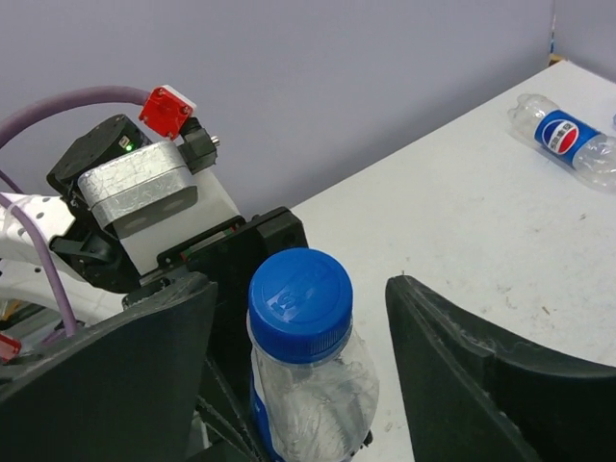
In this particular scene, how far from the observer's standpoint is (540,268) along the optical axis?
1.793 ft

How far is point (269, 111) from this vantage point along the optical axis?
69.2cm

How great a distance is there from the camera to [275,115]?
701 mm

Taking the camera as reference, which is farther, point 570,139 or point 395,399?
point 570,139

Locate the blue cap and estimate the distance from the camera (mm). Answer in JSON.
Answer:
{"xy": [301, 304], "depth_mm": 121}

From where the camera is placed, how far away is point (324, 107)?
723 mm

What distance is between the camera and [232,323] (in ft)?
0.766

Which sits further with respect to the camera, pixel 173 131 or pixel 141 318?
pixel 173 131

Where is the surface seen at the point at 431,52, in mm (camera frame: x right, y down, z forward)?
(214, -309, 720)

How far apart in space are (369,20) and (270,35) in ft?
0.521

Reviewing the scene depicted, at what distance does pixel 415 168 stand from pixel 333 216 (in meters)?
0.167

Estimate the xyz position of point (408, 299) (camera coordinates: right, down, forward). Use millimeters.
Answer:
(29, 20, 120)

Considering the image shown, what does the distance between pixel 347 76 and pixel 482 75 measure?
28.3cm

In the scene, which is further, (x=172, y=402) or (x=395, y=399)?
(x=395, y=399)

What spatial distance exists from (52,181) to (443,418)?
0.267 metres

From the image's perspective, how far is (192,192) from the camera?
0.189 metres

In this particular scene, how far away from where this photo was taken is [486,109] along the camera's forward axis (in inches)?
30.13

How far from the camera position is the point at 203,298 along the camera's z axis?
0.439ft
